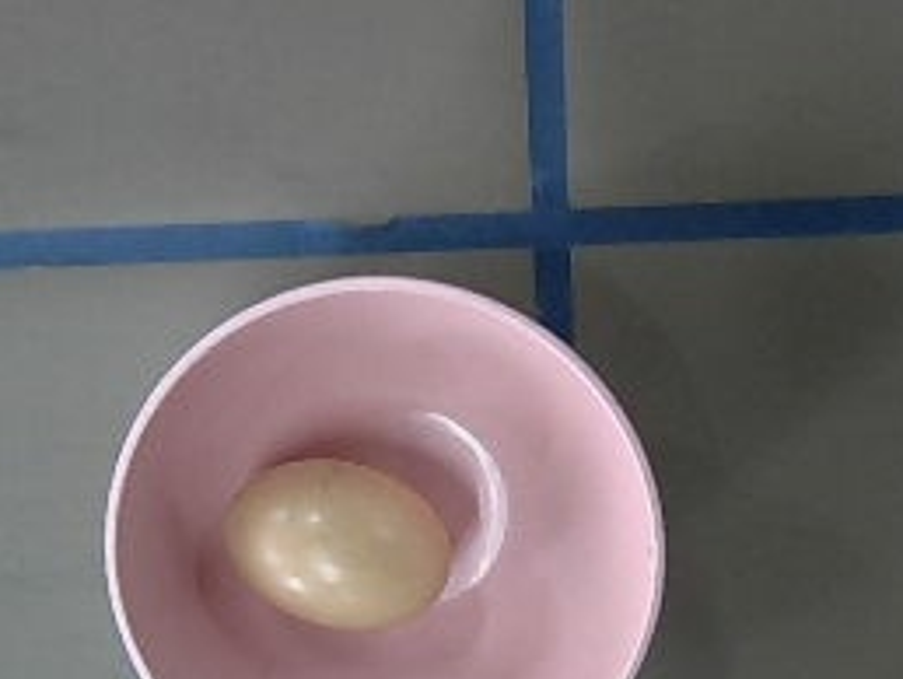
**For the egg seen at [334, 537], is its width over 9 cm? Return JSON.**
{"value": false}

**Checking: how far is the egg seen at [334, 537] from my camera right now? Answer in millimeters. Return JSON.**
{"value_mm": 406}

